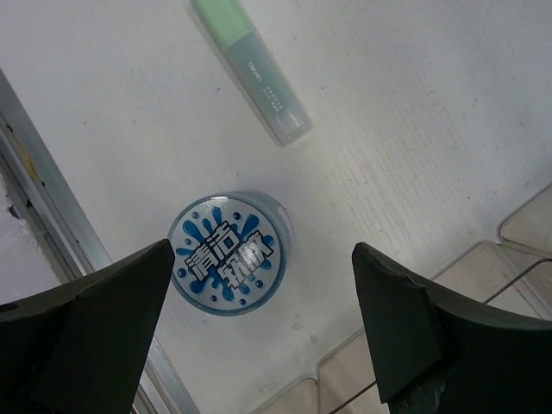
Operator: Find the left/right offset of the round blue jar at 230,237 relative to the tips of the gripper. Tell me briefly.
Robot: 1.7 centimeters left.
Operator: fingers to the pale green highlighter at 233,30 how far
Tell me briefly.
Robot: About 15.0 centimeters straight-line.
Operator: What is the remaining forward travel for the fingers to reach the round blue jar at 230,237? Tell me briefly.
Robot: 1.6 centimeters along the approach axis.
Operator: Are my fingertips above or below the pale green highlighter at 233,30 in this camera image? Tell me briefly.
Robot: The fingertips appear below the pale green highlighter at 233,30 in the camera image.
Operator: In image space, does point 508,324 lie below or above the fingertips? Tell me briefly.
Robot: Point 508,324 appears below the fingertips in the picture.
